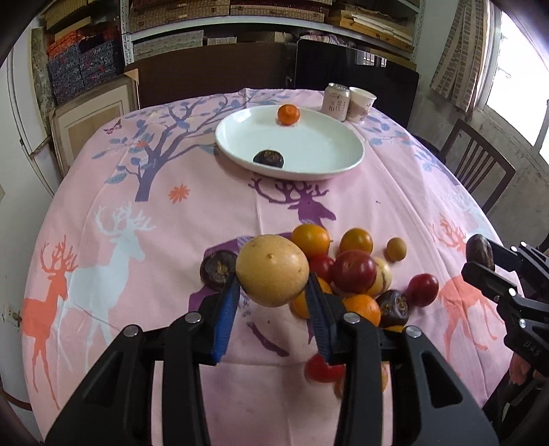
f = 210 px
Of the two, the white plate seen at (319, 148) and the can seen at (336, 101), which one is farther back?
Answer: The can.
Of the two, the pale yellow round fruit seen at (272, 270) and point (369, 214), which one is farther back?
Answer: Point (369, 214).
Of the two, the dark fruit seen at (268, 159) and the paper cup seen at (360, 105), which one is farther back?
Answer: The paper cup.
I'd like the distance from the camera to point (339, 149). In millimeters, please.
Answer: ~359 millimeters.
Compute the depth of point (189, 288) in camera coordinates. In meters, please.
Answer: ~0.193 meters.
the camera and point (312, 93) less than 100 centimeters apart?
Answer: Yes.
